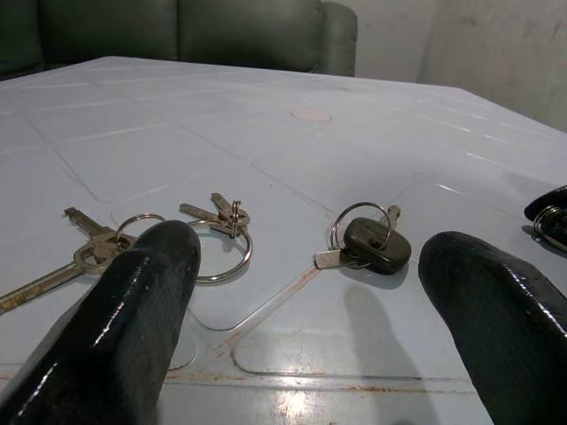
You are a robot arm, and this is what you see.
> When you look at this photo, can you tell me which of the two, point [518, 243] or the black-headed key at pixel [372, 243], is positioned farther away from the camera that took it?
point [518, 243]
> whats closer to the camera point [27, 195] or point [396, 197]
point [27, 195]
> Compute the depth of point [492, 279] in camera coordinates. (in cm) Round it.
7
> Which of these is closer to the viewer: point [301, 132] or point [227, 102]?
point [301, 132]
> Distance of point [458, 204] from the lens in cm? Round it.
25
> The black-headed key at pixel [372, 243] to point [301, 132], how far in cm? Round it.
22
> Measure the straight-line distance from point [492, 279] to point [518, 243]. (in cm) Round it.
17
